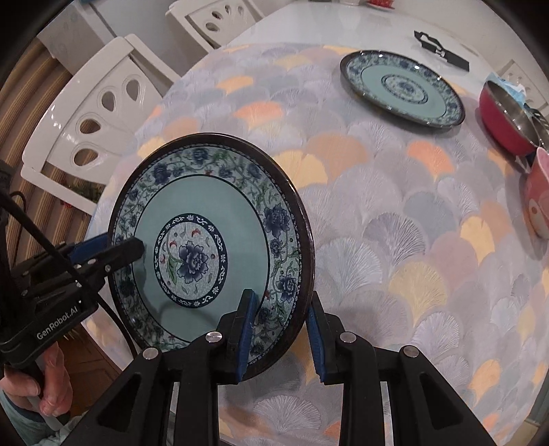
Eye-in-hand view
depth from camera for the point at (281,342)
Estimated at 0.107 m.
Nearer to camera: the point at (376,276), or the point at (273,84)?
The point at (376,276), by the look of it.
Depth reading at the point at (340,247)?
Its depth is about 0.157 m.
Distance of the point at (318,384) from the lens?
Its depth is about 0.133 m.
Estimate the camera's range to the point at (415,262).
The camera is 0.143 m from the point at (415,262).
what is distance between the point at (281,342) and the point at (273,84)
My estimate is 0.278 m.
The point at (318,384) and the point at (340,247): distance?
About 0.108 m, straight-line.
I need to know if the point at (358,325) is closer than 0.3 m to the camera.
yep
